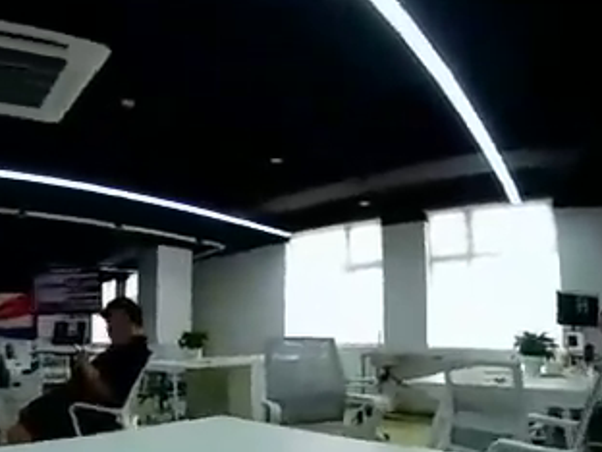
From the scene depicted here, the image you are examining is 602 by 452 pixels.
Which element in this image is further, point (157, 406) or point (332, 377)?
point (157, 406)

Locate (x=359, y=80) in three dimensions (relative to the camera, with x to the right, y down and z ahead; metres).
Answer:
(0.403, -1.040, 2.702)

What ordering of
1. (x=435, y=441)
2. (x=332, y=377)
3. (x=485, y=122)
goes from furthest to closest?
(x=485, y=122) → (x=332, y=377) → (x=435, y=441)

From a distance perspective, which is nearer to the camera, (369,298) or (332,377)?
(332,377)

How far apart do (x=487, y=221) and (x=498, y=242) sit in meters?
0.293

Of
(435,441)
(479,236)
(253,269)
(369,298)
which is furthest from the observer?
(253,269)

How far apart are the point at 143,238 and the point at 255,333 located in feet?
7.281

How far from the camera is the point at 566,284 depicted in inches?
148.85

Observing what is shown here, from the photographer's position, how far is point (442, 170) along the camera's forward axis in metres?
3.979

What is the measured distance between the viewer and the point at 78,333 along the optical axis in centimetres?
274.1

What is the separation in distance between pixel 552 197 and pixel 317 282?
10.780ft

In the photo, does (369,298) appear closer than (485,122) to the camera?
No

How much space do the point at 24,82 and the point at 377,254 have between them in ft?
14.210

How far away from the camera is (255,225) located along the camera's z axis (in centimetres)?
533.1

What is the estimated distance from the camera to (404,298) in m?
4.793

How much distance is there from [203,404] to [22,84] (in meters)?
3.898

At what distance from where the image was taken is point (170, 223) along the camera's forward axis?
5.388 m

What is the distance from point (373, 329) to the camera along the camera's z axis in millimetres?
4906

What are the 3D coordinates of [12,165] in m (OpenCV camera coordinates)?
(-2.531, -0.763, 3.008)

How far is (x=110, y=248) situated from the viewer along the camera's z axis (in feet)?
17.931

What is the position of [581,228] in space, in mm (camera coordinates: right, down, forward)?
(3137, -223, 3836)

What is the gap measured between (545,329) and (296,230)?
138.95 inches

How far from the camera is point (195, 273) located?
254.42 inches
